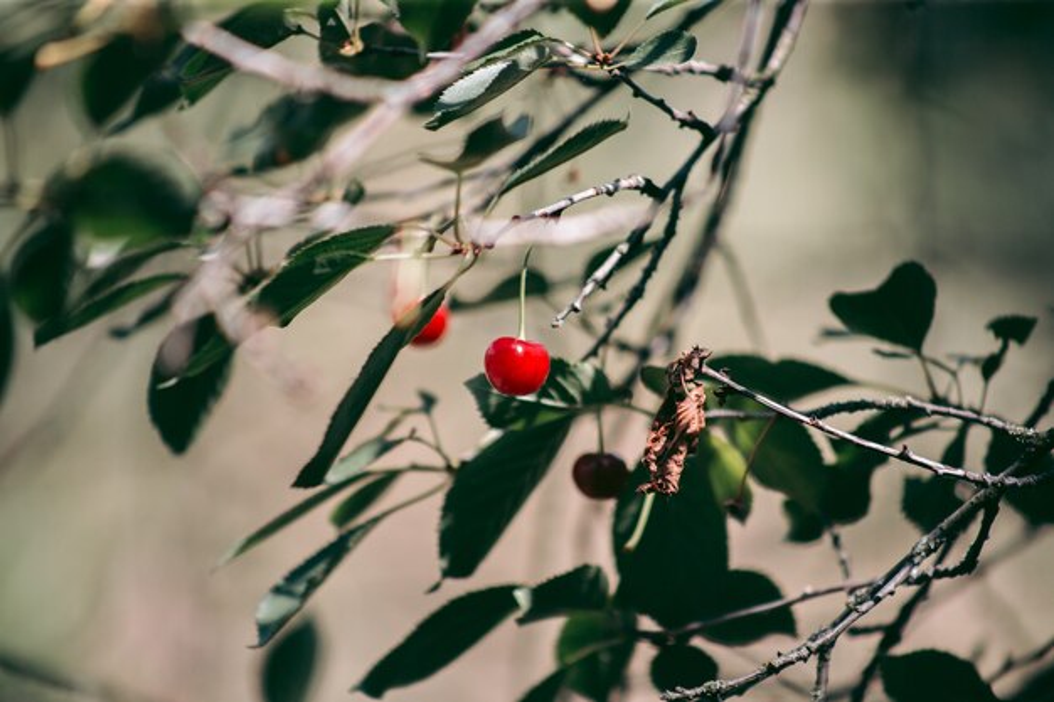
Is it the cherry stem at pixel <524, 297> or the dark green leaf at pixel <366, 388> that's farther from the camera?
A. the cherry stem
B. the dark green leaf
A. the cherry stem
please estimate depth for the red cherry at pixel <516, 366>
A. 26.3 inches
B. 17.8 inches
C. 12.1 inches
B. 17.8 inches
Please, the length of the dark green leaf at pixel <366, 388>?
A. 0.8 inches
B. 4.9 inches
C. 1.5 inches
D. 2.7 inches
D. 2.7 inches
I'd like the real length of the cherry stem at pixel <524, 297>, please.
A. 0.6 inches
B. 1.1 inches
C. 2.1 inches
B. 1.1 inches
